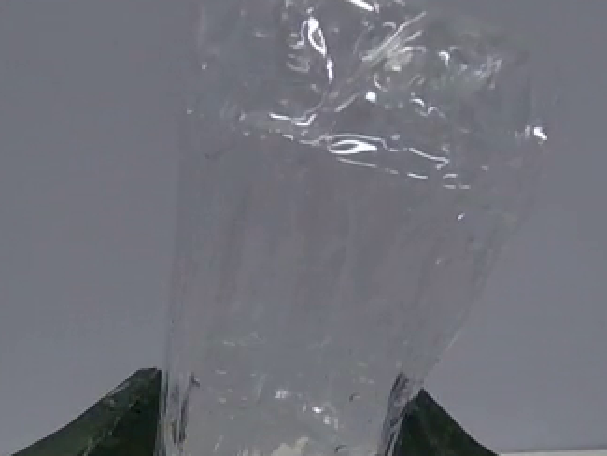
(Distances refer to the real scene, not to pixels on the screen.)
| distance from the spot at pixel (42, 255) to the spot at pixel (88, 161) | 9.7 cm |
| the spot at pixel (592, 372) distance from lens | 77.6 cm |
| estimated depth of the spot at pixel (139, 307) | 64.0 cm |
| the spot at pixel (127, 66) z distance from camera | 52.4 cm |
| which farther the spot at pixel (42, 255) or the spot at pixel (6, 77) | the spot at pixel (42, 255) |
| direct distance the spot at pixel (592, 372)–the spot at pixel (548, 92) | 35.8 cm |
